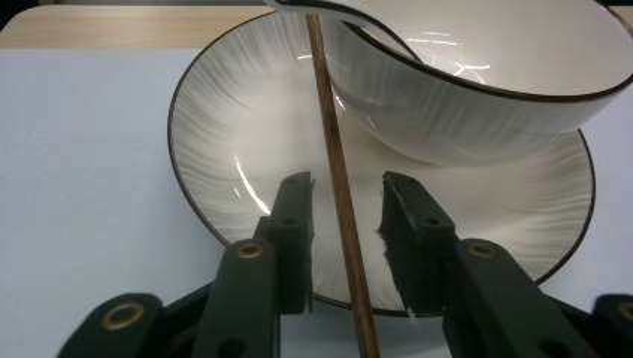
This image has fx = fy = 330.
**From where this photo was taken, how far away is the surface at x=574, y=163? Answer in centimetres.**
That's 13.6 centimetres.

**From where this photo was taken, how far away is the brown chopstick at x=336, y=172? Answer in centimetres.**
That's 9.9 centimetres.

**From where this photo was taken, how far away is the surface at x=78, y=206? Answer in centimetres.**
That's 14.0 centimetres.

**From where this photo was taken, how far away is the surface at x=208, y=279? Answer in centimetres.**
That's 12.6 centimetres.

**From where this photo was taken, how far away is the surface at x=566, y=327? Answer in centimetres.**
That's 4.8 centimetres.

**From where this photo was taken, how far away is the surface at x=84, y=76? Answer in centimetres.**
That's 18.7 centimetres.

